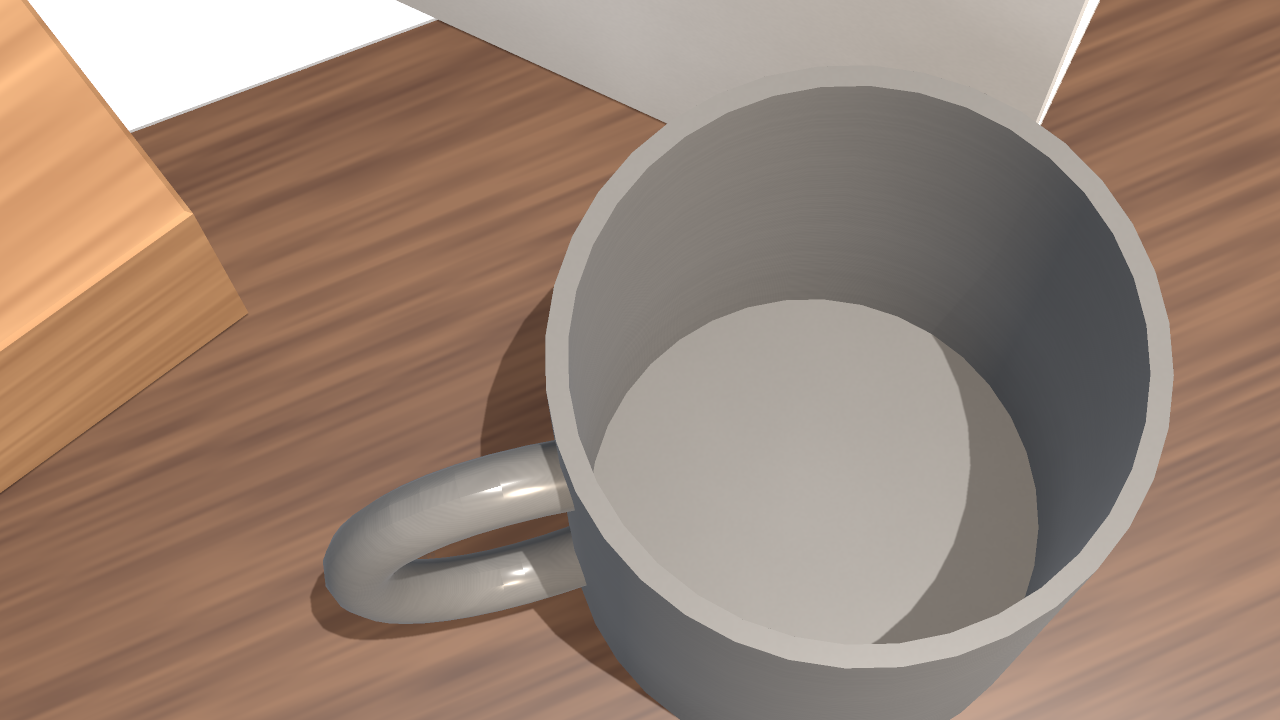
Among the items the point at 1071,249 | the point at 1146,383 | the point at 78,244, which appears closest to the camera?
the point at 1146,383

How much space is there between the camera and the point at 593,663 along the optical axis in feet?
1.31

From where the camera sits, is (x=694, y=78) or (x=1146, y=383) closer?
(x=1146, y=383)

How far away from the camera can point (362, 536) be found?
0.33 meters

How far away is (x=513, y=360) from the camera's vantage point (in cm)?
41.4

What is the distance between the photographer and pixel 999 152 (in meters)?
0.33

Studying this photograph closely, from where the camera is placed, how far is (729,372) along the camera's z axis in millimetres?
409

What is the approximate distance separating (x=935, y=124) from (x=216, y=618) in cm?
15.4

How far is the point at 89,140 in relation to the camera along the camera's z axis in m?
0.37

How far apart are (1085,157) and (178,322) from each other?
0.16 metres

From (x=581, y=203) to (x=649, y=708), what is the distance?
9.0 centimetres

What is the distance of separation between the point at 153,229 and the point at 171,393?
5.6 cm

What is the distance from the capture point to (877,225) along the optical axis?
1.224 feet

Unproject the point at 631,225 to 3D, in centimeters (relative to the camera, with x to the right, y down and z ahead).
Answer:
(-0.1, -1.9, 33.2)

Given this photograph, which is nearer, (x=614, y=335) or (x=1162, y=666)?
(x=614, y=335)

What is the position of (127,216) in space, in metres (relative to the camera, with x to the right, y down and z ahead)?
(-0.078, -0.022, 0.365)

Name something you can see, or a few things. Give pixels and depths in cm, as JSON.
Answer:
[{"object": "mug", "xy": [815, 408], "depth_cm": 40.7}]

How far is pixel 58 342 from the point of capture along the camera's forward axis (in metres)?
0.37
